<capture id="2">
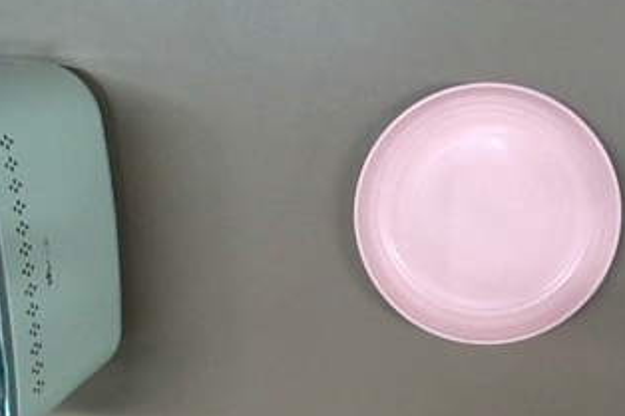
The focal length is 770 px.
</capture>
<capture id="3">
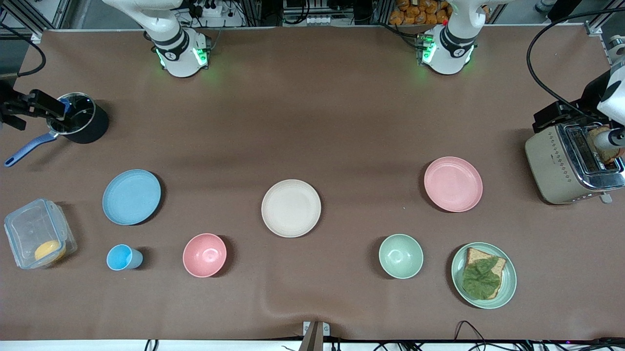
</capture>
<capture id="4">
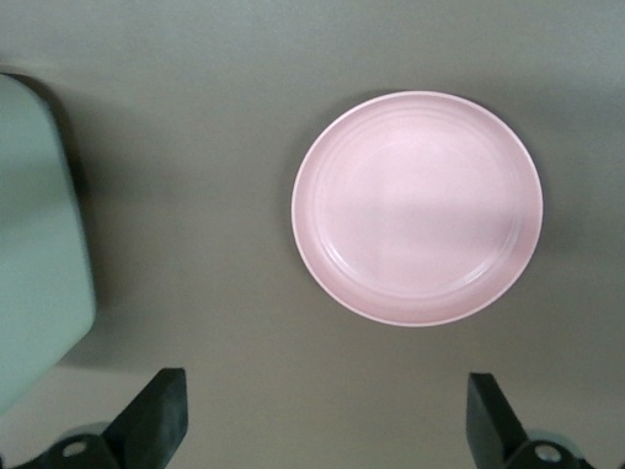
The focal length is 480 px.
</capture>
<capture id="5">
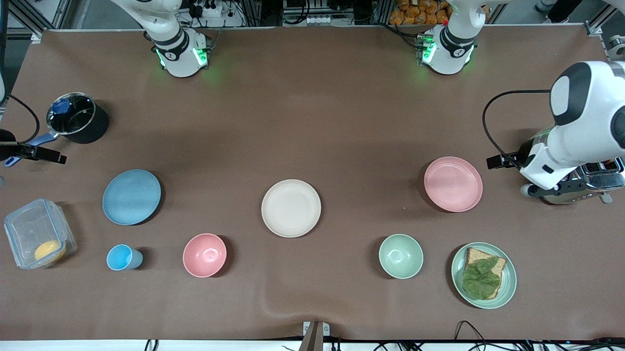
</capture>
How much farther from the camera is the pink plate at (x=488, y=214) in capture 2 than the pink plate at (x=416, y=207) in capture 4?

196 millimeters

